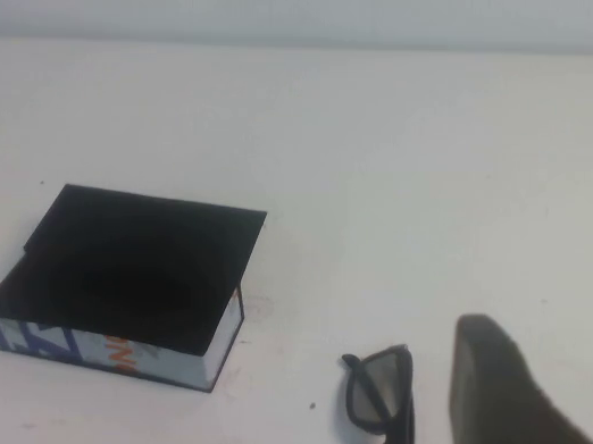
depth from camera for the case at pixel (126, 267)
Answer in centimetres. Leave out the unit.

48.2

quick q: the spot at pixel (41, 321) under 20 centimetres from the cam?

No

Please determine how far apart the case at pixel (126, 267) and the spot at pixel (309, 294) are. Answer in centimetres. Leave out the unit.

13.5

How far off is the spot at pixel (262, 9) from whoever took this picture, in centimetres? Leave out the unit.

77.0

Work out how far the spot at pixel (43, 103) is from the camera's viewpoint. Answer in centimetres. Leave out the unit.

72.4

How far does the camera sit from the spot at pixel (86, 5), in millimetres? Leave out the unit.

795

